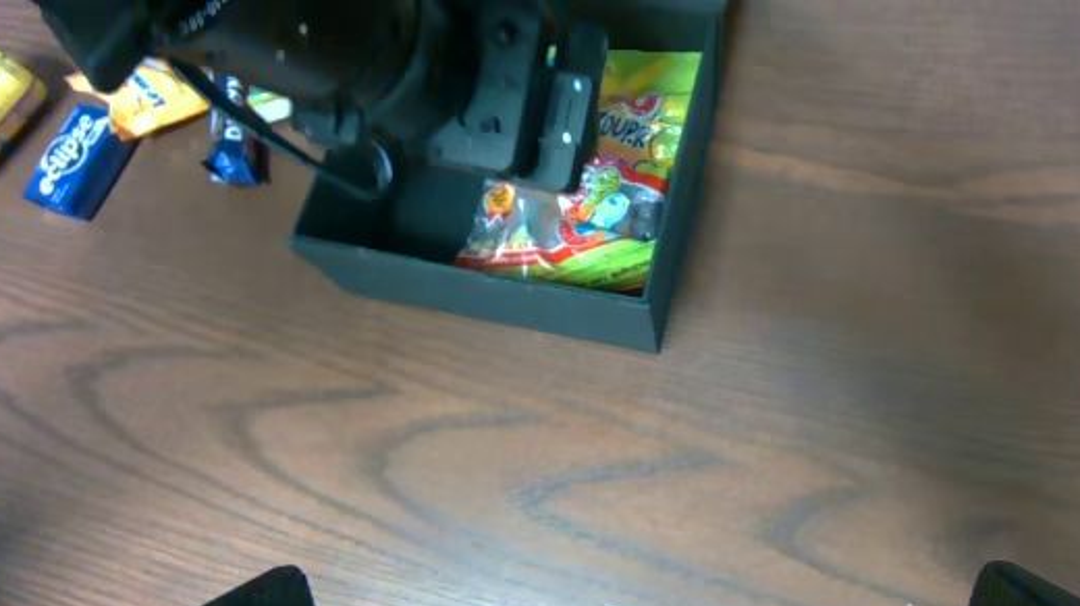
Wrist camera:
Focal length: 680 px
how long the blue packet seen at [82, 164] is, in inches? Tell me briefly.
2.7 inches, roughly.

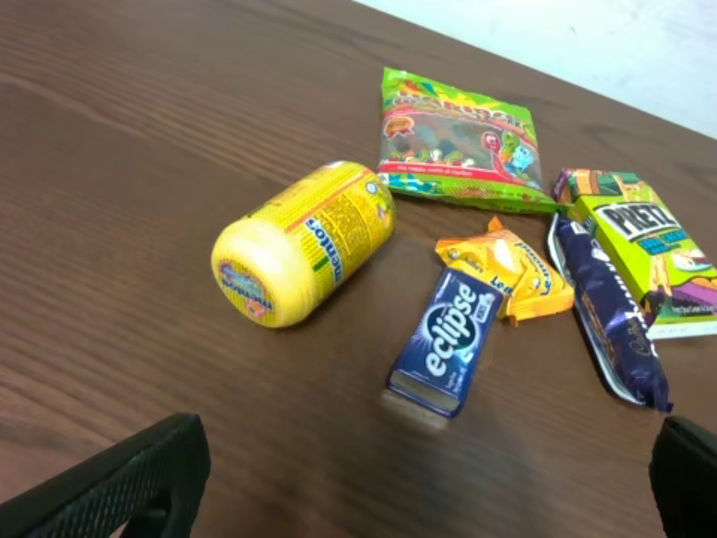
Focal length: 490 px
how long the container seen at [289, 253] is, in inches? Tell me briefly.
3.9 inches, roughly.

